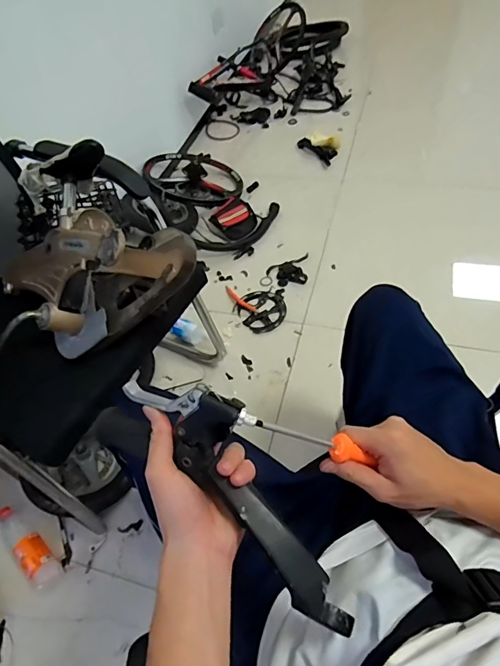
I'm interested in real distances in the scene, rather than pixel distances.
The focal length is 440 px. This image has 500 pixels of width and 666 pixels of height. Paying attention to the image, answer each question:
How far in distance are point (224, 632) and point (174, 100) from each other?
2.19 m

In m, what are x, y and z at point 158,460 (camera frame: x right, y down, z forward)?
(-0.077, 0.107, 0.364)

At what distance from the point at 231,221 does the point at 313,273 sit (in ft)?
1.28

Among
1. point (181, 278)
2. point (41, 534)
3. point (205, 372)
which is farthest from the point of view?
point (205, 372)

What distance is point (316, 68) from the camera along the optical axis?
2319mm

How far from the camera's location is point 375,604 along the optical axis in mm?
357

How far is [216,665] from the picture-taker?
12.26 inches

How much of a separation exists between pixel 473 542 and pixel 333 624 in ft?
0.49

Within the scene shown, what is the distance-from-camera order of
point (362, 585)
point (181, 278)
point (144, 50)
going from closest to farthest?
point (362, 585) → point (181, 278) → point (144, 50)

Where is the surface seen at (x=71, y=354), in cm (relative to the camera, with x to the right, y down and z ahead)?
(-32.9, 4.0, 80.7)

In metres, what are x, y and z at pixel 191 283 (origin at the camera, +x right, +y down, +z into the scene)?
(-0.122, -0.102, 0.907)

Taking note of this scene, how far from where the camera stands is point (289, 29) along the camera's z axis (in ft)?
7.73

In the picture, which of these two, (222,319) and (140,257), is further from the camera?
(222,319)

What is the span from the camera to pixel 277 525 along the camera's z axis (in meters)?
0.35

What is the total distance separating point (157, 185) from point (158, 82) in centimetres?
69.4

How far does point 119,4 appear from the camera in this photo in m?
1.88

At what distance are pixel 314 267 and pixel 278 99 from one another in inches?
51.43

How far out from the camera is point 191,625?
0.32m

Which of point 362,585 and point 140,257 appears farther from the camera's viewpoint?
point 140,257

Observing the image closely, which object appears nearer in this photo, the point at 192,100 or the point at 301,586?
the point at 301,586

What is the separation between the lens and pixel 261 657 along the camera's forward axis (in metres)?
0.41

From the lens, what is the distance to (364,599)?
36.3 cm

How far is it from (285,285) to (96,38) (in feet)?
4.76
